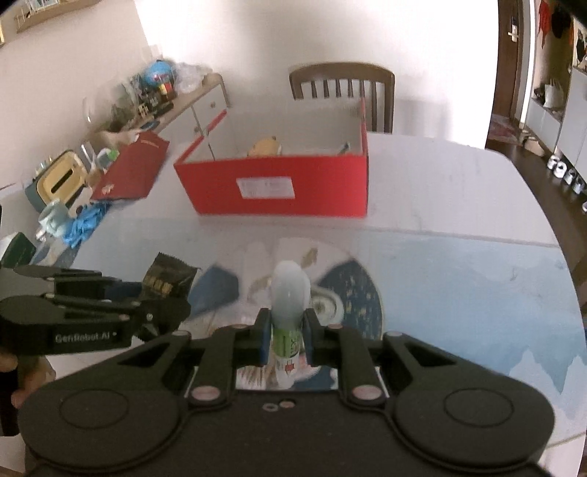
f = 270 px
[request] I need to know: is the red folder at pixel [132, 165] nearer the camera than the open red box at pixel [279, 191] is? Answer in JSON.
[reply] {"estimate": false}
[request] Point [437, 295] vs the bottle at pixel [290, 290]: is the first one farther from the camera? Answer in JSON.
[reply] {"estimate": true}
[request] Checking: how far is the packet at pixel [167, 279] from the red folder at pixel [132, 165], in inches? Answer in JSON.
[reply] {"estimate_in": 20.4}
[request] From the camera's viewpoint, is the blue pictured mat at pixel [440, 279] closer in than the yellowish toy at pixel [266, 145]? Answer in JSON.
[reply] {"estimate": true}
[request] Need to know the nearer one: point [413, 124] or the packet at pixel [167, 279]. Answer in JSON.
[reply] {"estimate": "packet at pixel [167, 279]"}
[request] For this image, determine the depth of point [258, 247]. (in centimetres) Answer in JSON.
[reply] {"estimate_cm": 38.0}
